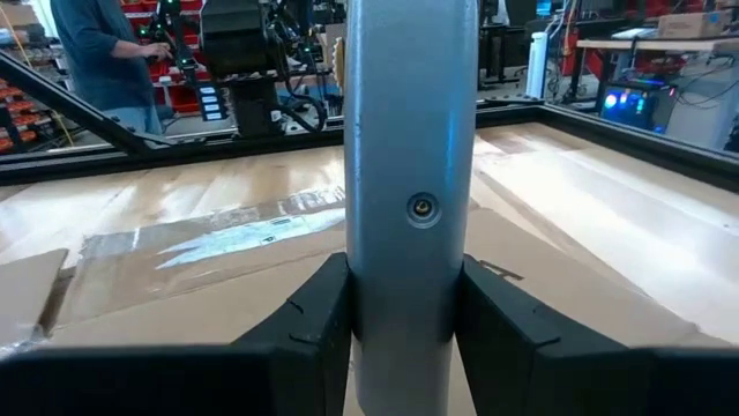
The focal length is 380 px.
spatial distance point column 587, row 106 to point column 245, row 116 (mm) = 3745
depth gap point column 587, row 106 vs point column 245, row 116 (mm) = 2959
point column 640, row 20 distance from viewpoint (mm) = 2921
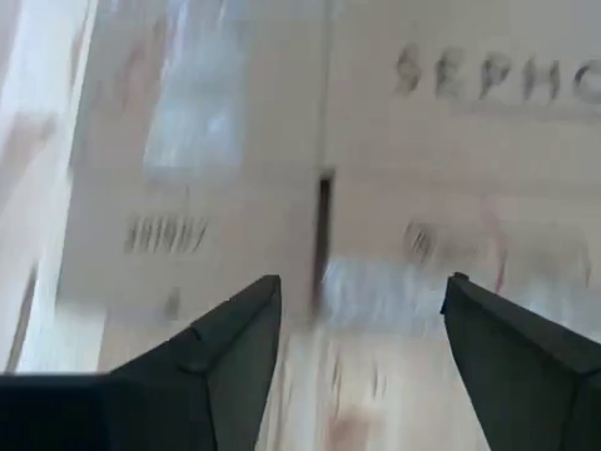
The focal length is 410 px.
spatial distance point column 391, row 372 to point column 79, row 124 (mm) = 240
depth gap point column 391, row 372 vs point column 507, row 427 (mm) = 153
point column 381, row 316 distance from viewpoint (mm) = 221
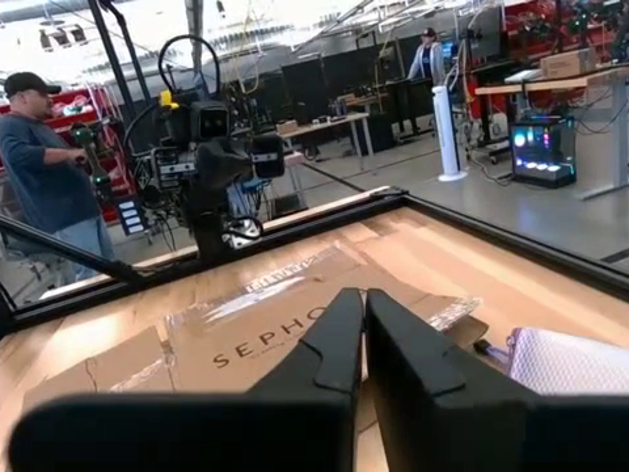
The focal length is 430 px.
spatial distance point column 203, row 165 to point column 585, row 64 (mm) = 3071
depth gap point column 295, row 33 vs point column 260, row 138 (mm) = 3845
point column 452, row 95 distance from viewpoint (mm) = 3910
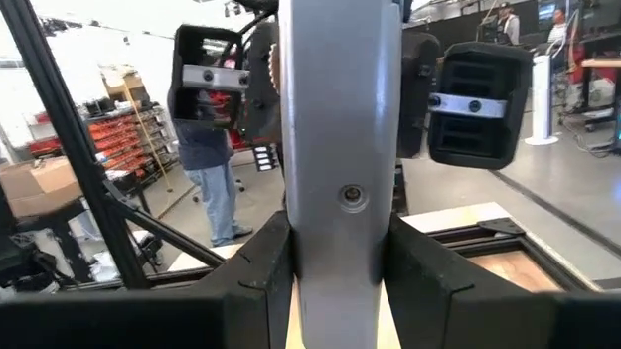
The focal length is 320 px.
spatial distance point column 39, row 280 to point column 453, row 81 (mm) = 897
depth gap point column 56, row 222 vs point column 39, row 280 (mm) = 1207
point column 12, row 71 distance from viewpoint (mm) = 3270
